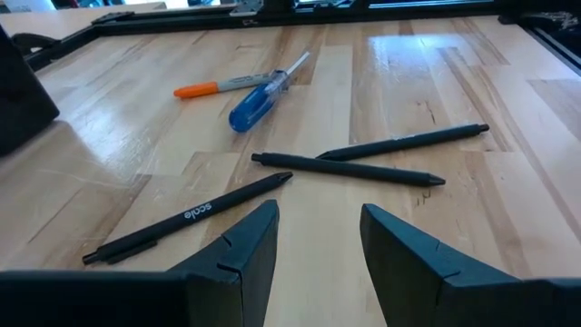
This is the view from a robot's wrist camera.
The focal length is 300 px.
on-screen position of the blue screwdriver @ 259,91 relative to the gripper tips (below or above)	above
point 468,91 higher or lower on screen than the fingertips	higher
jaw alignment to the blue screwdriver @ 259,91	5 centimeters left, then 2 centimeters up
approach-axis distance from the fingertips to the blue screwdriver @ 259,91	21 centimeters
